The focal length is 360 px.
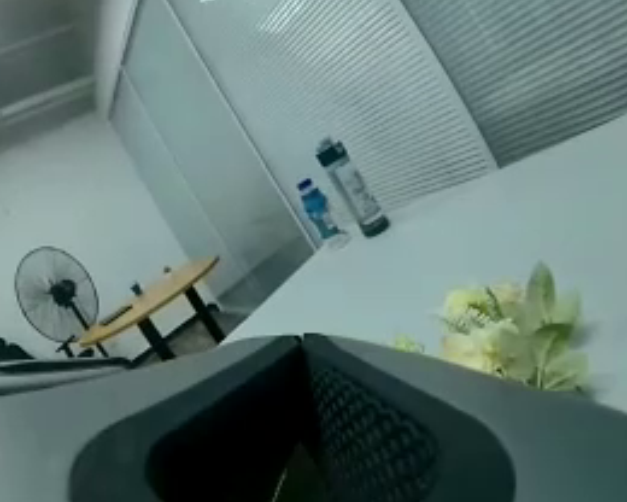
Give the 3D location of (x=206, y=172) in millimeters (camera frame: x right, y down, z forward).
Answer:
(-736, -516, 2385)

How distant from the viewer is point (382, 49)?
1015 millimetres

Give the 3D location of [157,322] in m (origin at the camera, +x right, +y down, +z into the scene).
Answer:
(-1.566, 0.770, 3.636)

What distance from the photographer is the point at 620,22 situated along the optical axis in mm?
576

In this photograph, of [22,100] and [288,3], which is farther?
[22,100]

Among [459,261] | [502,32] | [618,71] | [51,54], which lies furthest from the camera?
[51,54]

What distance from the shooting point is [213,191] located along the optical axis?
8.122 ft

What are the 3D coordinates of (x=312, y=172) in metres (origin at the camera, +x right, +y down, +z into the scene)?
(-0.005, -0.350, 1.618)

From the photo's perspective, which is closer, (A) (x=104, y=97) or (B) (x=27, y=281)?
(B) (x=27, y=281)

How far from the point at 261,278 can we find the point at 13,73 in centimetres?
338.6

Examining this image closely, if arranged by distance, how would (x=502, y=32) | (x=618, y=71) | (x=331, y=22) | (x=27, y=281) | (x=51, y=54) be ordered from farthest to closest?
(x=51, y=54) → (x=27, y=281) → (x=331, y=22) → (x=502, y=32) → (x=618, y=71)

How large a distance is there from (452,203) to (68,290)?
2815mm

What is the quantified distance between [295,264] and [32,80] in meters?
3.43

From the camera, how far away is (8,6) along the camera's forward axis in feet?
7.33

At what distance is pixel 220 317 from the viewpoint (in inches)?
145.79

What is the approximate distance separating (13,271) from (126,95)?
209.9 cm

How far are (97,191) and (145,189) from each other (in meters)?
0.51

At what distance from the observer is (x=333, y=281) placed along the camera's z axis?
77.4 cm

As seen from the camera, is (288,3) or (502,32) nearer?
(502,32)

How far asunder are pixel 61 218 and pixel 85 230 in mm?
278

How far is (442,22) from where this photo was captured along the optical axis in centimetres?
85.2

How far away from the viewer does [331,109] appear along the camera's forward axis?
4.317 feet

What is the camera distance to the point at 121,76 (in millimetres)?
2579
